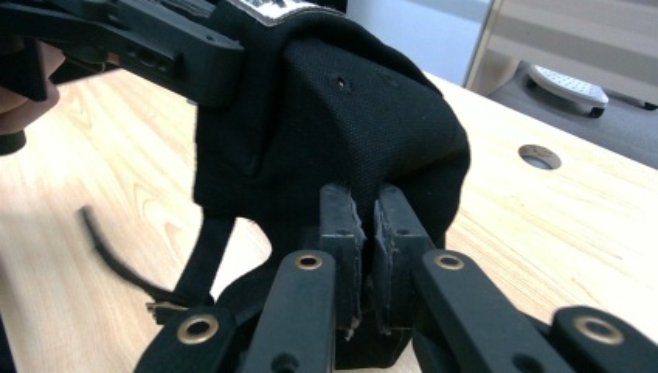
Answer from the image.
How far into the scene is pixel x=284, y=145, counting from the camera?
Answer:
13 cm
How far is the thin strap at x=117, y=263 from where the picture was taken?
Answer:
28 cm
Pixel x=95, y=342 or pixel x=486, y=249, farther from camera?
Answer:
Pixel x=486, y=249
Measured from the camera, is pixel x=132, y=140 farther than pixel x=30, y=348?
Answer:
Yes
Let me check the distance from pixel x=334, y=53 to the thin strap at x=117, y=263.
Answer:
27 cm
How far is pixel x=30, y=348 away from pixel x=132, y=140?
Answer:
24 cm
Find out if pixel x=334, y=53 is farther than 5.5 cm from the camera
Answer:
Yes
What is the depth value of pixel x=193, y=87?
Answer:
11 cm
